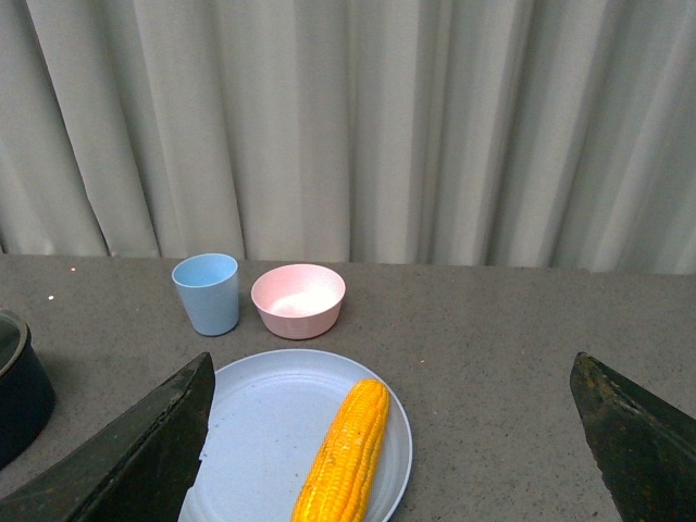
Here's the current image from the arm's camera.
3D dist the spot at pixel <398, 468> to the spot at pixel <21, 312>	21.9 inches
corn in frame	yes
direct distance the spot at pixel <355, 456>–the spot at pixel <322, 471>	1.2 inches
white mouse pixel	not in the image
